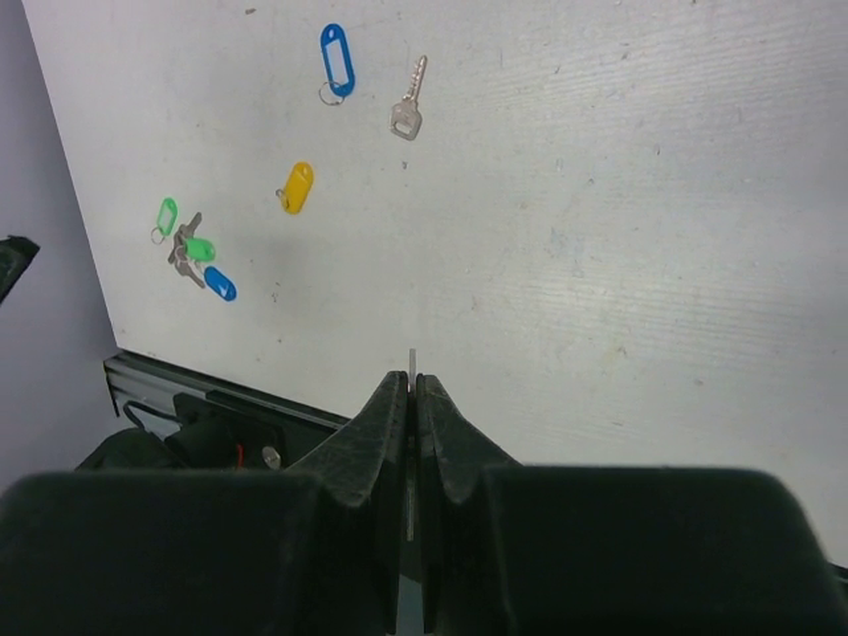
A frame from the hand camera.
(1) Is the target, the blue tag at column 334, row 43, left or right of where the fingers are? Reply in plain English.
Solution: Left, that's it.
(2) Give the along-axis distance from the fingertip plane to the blue tag at column 334, row 43. In metres, please. Reply in plain English.
Solution: 0.303 meters in the pointing direction.
